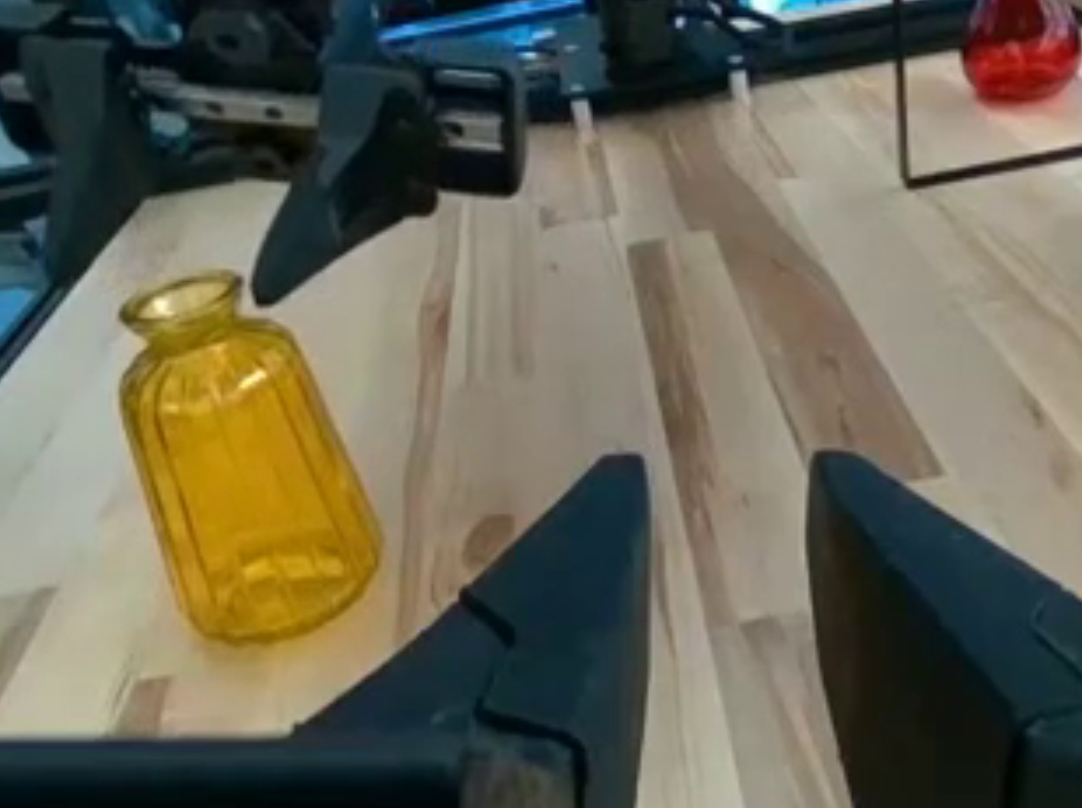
- Compared with the yellow vase at pixel x=267, y=529, does the red vase at pixel x=1024, y=36 have more room between it and the photo's top edge?
- no
- Starting from the middle of the photo, should the arm slide right or left to avoid the red vase at pixel x=1024, y=36?
- left
- Setting something down next to the red vase at pixel x=1024, y=36 but not between the yellow vase at pixel x=267, y=529 and the red vase at pixel x=1024, y=36, which side of the red vase at pixel x=1024, y=36 should it go, right or left?
- right
- Suppose a haze effect is added that grows stronger toward the top of the picture; which of the yellow vase at pixel x=267, y=529 or the red vase at pixel x=1024, y=36 looks hazier?
- the red vase
- If pixel size alone were used to judge real size, would that method underestimate or overestimate the red vase at pixel x=1024, y=36 relative to the yellow vase at pixel x=267, y=529?
- underestimate
